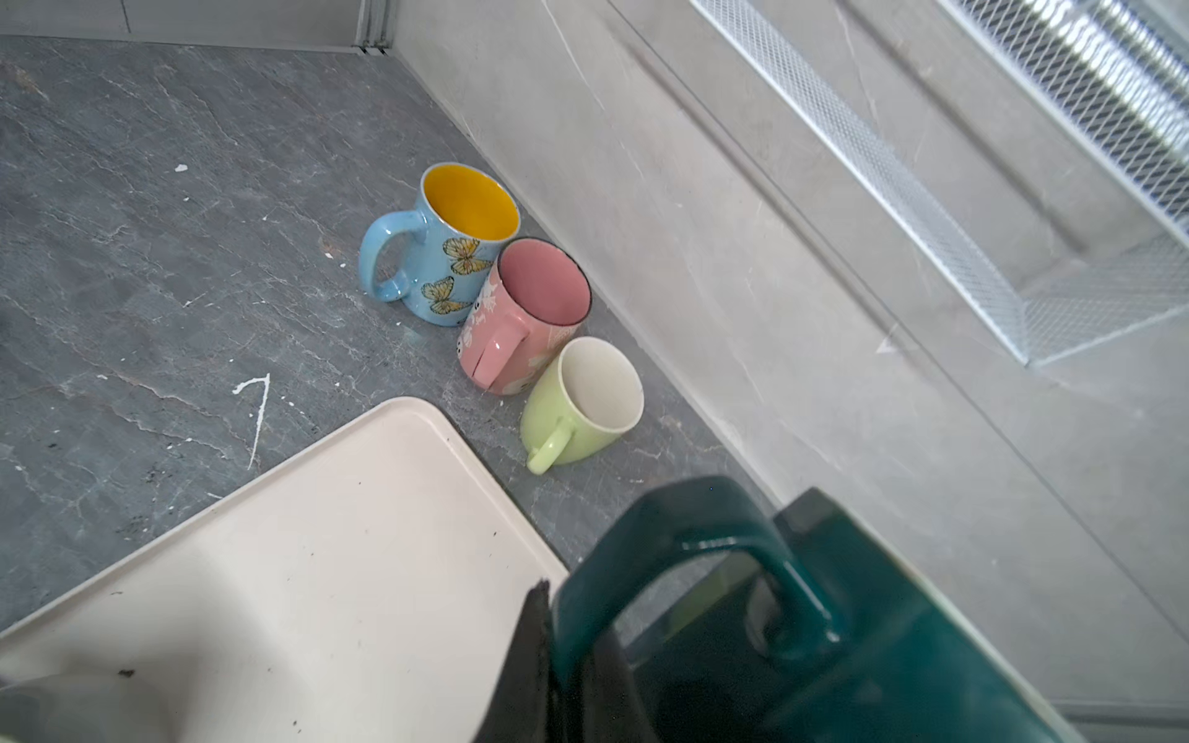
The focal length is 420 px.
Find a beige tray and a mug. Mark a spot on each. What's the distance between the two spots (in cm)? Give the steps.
Beige tray: at (316, 615), depth ≈ 26.0 cm
Mug: at (431, 287), depth ≈ 36.3 cm
Difference in the image plane ≈ 21.4 cm
Depth difference = 36.3 − 26.0 = 10.3 cm
Distance = √(difference in the image plane² + depth difference²) = √(21.4² + 10.3²) = 23.7 cm
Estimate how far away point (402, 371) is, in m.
0.369
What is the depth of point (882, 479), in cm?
48.7
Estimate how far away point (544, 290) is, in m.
0.386
